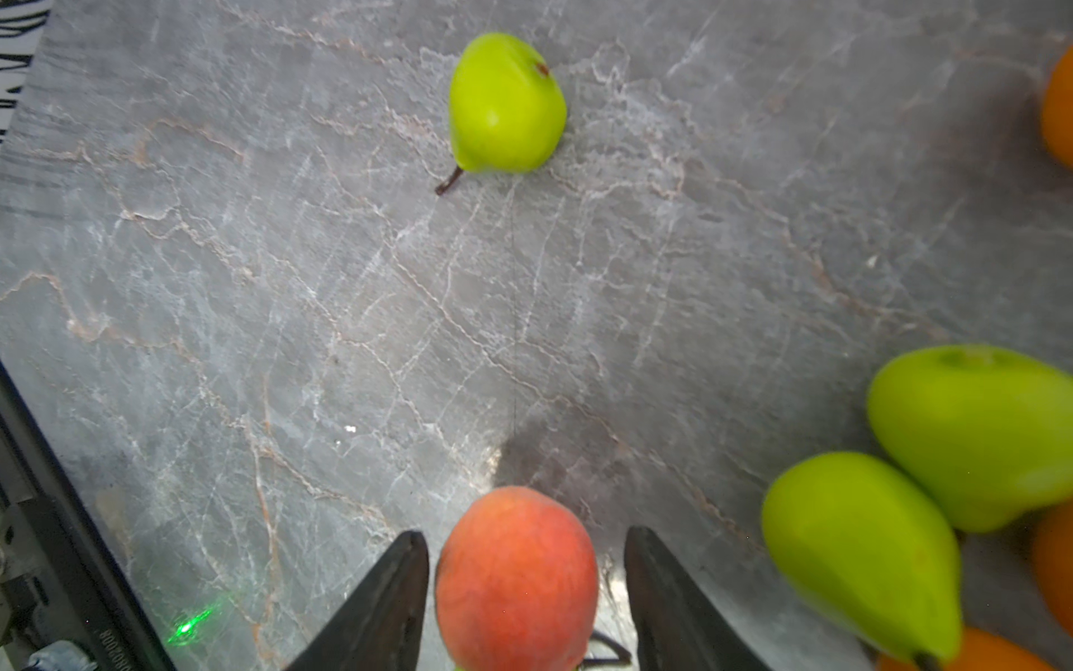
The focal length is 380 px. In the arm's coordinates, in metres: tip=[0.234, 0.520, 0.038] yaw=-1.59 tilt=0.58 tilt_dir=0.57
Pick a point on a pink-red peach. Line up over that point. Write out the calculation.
Pink-red peach: at (517, 581)
Spot straight below the gripper: (520, 548)
Error right in the image ≈ 0.004 m
Error up in the image ≈ 0.002 m
Image right, in the arm's axes = (cos(yaw), sin(yaw)) = (cos(-1.59), sin(-1.59)) = (-0.019, -1.000)
Image up, in the arm's axes = (-sin(yaw), cos(yaw)) = (1.000, -0.019)
Move = error right · image right + error up · image up = 0.004 · (-0.019, -1.000) + 0.002 · (1.000, -0.019) = (0.002, -0.004) m
New position = tip + move = (0.234, 0.520) + (0.002, -0.004) = (0.236, 0.516) m
Length of the move = √(0.002² + (-0.004)²) = 0.004 m
Lined up already (within 0.02 m)? 0.004 < 0.02, so yes
